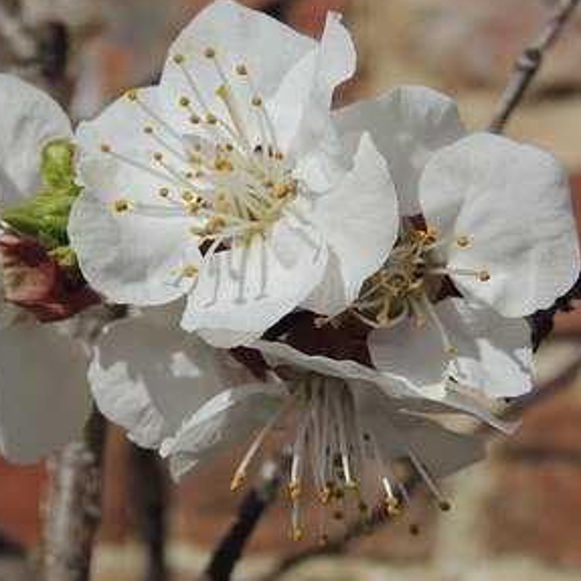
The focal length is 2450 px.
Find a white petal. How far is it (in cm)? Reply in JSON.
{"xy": [503, 221], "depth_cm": 20.7}
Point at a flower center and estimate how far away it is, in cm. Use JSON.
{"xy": [213, 160], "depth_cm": 22.2}
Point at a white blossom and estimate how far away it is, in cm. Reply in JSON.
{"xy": [288, 401], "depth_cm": 21.4}
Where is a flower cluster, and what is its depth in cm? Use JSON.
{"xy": [231, 268], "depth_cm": 21.0}
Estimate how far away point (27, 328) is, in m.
0.221
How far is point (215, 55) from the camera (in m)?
0.216
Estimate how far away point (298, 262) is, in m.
0.206
